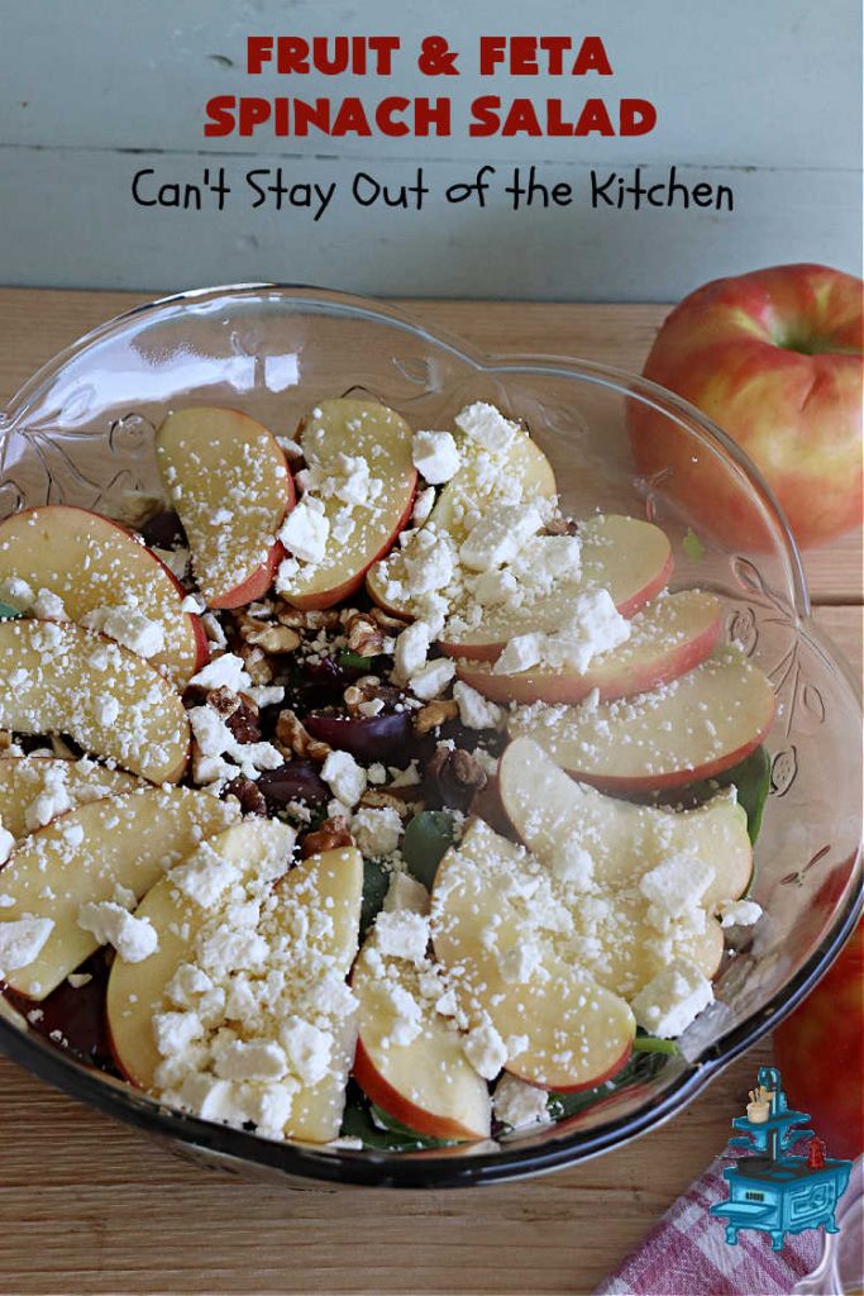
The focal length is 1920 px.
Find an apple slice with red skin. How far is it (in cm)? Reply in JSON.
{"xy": [178, 940], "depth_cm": 42.2}
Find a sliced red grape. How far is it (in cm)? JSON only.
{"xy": [366, 735], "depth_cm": 47.1}
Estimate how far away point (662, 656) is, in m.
0.485
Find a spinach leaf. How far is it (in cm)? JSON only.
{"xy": [623, 1080], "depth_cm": 42.8}
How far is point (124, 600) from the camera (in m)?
0.488
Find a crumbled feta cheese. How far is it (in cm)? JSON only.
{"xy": [672, 1000], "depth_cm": 42.4}
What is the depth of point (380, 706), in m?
0.473
